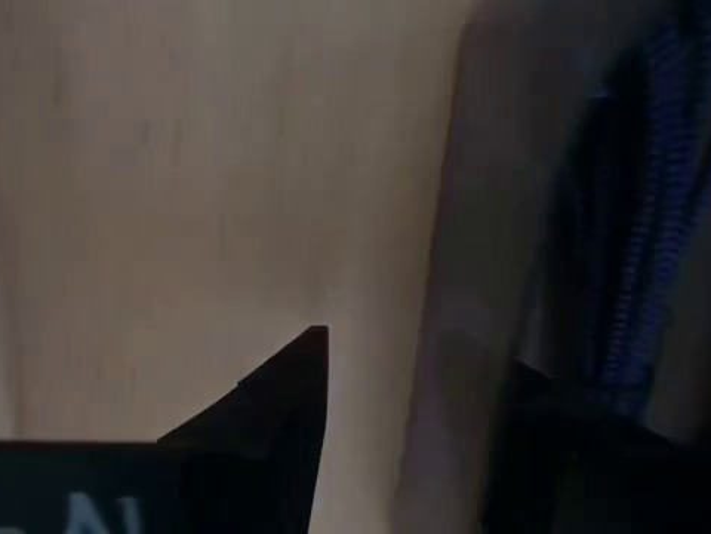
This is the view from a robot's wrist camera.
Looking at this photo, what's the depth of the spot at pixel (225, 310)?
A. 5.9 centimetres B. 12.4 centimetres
B. 12.4 centimetres

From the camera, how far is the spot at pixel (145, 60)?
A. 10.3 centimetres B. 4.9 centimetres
A. 10.3 centimetres

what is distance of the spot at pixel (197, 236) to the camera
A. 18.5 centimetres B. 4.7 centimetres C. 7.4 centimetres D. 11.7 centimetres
D. 11.7 centimetres

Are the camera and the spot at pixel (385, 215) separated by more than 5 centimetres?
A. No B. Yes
B. Yes

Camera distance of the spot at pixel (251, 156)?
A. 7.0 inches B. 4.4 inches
B. 4.4 inches

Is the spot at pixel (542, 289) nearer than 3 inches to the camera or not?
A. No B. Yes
A. No

